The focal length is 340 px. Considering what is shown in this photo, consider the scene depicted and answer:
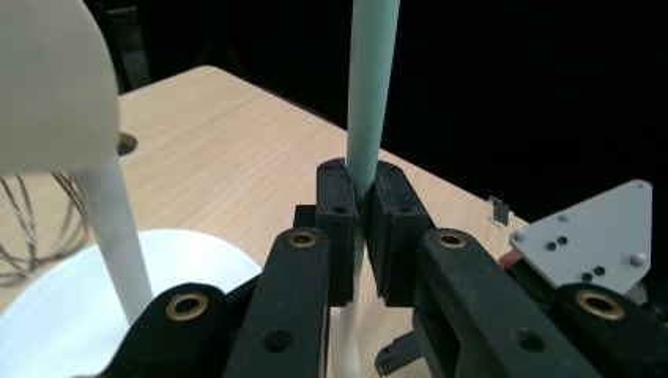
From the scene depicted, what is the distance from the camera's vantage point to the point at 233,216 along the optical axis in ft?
1.236

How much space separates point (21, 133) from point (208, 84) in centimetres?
49.6

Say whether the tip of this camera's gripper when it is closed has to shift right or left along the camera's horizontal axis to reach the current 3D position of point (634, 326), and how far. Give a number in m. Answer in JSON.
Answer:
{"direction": "right", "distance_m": 0.039}

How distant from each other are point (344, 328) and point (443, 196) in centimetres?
39.1

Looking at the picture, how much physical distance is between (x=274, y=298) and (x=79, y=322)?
282 mm

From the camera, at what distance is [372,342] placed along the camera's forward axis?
309 millimetres

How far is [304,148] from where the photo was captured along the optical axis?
49.2 centimetres

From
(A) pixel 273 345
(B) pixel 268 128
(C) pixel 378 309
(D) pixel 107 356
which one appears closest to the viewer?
(A) pixel 273 345

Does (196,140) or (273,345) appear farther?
(196,140)

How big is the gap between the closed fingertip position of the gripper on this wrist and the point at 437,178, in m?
0.427

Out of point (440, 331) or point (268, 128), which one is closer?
point (440, 331)

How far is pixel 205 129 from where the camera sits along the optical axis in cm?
47.4

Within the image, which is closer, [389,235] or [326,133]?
[389,235]

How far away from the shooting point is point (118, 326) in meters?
0.262

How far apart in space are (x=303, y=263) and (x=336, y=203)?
23 millimetres

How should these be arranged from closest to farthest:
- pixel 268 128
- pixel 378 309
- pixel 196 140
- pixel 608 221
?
pixel 608 221 < pixel 378 309 < pixel 196 140 < pixel 268 128

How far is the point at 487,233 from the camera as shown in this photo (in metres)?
0.451

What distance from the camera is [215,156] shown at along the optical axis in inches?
17.30

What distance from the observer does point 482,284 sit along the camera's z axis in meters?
0.063

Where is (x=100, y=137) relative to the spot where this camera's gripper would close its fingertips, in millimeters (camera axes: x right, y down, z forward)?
(-95, -21, 12)

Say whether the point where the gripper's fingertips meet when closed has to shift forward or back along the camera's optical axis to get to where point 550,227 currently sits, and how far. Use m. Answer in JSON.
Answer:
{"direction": "forward", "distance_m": 0.080}

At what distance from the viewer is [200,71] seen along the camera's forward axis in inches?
23.04

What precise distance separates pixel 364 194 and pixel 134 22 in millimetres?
2570

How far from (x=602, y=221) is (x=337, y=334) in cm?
16.0

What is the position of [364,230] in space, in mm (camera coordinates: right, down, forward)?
(10, 13, 108)

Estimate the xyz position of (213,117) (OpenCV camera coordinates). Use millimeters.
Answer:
(-177, -106, 500)

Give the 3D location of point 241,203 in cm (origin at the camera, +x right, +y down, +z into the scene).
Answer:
(-10.6, 1.7, 39.2)
